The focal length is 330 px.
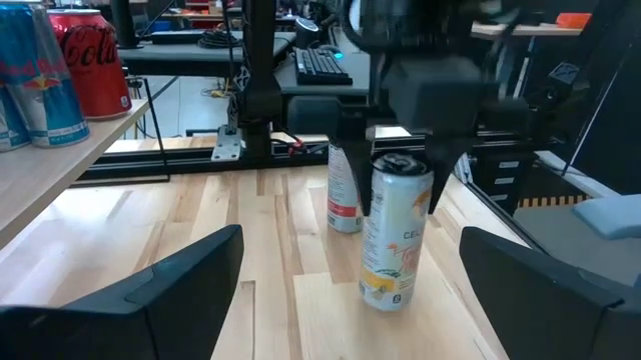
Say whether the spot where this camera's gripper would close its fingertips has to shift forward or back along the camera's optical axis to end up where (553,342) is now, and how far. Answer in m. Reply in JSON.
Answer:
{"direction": "back", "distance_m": 0.040}

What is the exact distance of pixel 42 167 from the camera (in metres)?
0.30

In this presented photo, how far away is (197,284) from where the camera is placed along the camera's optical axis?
7.5cm

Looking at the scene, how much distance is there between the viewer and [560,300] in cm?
6.8

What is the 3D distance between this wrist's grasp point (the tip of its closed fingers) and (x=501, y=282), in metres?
0.04

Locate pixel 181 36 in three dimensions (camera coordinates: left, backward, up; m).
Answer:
(0.445, -1.013, 0.461)

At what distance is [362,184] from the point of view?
10.69 inches

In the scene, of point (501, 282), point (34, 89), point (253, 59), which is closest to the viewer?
point (501, 282)

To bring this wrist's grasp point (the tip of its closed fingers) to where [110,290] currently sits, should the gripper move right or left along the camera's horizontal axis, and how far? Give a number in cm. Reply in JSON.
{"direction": "left", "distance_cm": 5.1}

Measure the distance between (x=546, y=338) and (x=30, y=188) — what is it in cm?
35.4

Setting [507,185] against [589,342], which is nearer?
[589,342]

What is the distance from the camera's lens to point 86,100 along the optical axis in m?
0.38

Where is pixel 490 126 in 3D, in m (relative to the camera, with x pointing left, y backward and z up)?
(-0.127, -0.246, 0.043)

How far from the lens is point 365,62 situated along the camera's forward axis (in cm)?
119.3

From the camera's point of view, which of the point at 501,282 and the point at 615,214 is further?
the point at 615,214

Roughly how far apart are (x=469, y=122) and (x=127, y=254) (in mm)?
418

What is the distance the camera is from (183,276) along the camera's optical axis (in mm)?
69

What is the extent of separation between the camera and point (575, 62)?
0.60 metres

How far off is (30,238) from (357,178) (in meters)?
0.46

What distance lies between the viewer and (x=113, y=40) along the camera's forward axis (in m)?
0.40

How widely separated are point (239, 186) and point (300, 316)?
0.934 ft

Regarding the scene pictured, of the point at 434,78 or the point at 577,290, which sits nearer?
the point at 577,290

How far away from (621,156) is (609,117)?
27.1cm

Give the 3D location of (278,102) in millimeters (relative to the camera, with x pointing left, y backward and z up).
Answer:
(74, -540, 134)

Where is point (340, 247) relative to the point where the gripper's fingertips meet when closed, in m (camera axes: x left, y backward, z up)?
(-0.012, -0.319, -0.066)

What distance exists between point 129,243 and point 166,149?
0.26 m

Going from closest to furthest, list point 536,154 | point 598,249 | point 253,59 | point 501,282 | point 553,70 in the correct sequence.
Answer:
point 501,282, point 253,59, point 553,70, point 536,154, point 598,249
